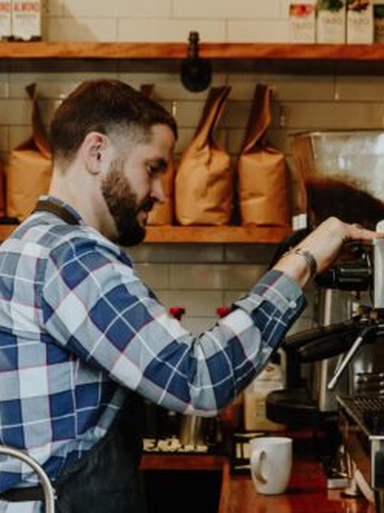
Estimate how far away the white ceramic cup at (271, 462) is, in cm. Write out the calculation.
Edges: (270, 436), (270, 495)
Physical size ≈ 13.5 cm
Apparent size = 495 - 436 = 59 px
Focal length ≈ 1130 px
Distance from the camera = focal length * physical size / apparent size = 1130 * 13.5 / 59 = 258.6 cm
